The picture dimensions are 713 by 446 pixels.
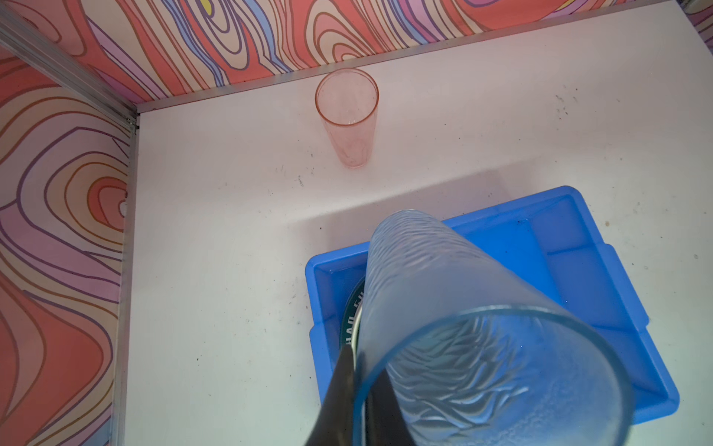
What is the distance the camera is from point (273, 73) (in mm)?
526

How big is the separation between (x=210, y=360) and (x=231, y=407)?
0.072 metres

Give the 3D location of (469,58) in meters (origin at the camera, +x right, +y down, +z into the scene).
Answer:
(0.220, -0.297, 0.494)

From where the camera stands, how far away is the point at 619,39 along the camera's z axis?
48.3 cm

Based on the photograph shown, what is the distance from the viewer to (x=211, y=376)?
0.379m

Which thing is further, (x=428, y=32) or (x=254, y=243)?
(x=428, y=32)

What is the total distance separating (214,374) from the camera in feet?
1.245

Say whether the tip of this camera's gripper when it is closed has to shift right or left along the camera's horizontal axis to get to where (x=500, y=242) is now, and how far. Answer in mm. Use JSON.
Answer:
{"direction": "right", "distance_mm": 227}

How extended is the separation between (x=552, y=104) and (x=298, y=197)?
49.1 centimetres

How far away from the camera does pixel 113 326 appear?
17.58 inches

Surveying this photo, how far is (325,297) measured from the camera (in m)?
0.337

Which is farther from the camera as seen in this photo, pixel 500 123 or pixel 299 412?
pixel 500 123

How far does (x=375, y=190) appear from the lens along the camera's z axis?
1.432 ft

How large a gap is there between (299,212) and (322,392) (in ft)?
0.838

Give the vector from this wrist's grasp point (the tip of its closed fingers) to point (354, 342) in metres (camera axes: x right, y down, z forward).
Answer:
(-0.004, 0.074, 0.177)

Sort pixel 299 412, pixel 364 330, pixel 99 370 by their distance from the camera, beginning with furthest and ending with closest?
pixel 99 370 > pixel 299 412 > pixel 364 330

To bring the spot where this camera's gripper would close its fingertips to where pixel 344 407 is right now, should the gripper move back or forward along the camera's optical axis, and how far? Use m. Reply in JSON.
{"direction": "back", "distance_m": 0.029}

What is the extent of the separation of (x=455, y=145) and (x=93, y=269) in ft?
2.189

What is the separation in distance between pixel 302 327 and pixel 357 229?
169mm

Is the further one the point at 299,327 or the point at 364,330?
the point at 299,327

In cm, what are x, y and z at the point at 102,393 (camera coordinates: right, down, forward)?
(-42.4, 27.0, 41.2)

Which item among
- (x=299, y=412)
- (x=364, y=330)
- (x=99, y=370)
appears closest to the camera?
(x=364, y=330)

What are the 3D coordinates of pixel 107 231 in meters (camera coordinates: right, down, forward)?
(-0.469, 0.023, 0.464)

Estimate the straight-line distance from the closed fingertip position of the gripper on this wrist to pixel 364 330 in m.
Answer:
0.011

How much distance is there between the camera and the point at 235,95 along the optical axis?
1.659 ft

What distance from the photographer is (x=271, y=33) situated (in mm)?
456

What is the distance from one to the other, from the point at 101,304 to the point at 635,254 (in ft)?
2.901
